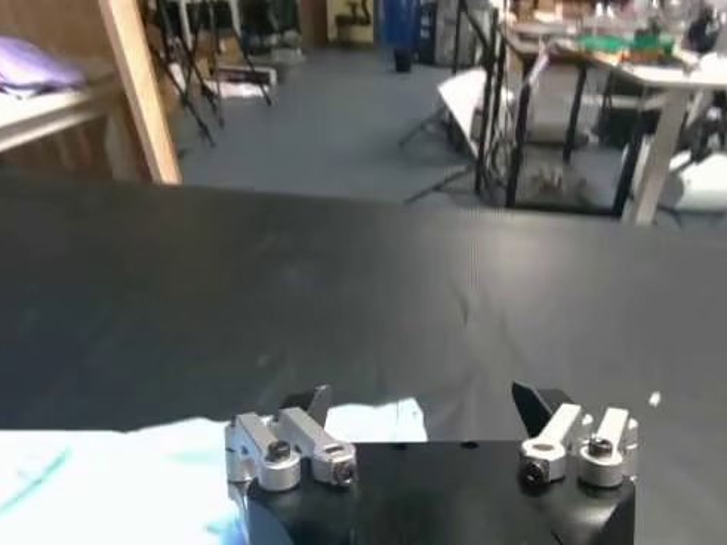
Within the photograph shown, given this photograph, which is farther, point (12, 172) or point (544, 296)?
point (12, 172)

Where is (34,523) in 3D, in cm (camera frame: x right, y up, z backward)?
(-15.1, -11.6, -23.3)

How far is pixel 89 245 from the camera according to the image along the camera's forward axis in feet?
1.49

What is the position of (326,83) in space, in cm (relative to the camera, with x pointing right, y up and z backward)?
(-35.7, 186.0, -487.6)

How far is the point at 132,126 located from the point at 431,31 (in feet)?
18.05

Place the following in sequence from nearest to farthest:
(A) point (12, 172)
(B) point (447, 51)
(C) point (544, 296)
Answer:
1. (C) point (544, 296)
2. (A) point (12, 172)
3. (B) point (447, 51)

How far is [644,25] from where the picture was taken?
2597mm

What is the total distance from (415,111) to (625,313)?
3.93 metres

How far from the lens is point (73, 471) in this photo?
0.26m

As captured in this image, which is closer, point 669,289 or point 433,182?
point 669,289

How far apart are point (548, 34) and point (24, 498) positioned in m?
2.47

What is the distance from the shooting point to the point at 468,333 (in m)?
0.34

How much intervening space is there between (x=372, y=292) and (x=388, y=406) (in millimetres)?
117

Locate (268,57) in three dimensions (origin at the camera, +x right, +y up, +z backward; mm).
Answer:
(-1031, 2363, -5469)

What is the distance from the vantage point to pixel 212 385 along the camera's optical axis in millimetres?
304

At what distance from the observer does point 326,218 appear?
1.619 feet

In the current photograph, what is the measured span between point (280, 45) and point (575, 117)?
3.69 m

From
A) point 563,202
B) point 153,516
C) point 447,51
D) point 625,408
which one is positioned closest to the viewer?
point 153,516

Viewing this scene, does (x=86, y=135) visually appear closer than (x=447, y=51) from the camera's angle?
Yes

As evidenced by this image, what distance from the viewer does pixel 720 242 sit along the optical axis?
43.5 cm

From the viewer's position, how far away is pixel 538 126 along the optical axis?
11.135ft

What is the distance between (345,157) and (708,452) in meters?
2.99

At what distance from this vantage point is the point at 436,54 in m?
5.79
